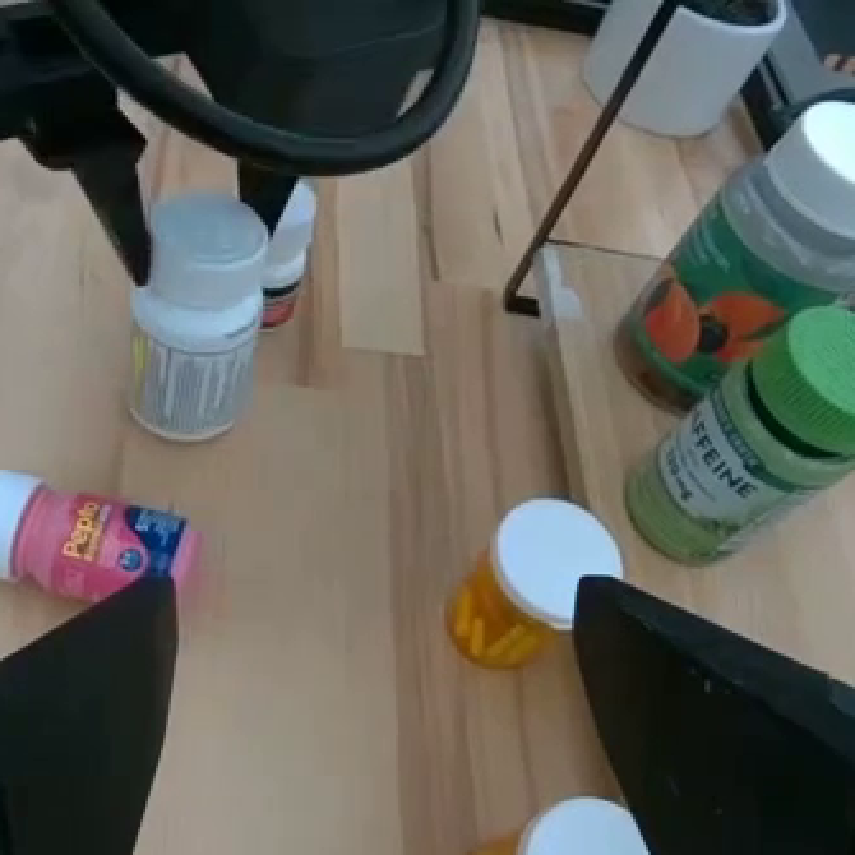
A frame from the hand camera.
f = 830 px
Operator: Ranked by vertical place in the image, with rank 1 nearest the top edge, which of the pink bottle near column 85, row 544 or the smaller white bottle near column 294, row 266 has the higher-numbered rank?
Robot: The pink bottle.
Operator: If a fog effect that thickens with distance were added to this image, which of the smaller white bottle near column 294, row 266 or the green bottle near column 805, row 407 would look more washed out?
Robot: The smaller white bottle.
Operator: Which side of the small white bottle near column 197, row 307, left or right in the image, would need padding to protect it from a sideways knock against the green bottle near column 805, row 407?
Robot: Right.
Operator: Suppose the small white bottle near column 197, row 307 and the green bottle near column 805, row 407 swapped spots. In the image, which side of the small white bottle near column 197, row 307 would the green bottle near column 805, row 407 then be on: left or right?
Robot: Left.
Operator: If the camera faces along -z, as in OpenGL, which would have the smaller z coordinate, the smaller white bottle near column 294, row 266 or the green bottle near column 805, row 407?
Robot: The smaller white bottle.
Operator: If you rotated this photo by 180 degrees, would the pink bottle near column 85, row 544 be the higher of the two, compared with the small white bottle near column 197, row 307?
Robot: Yes.
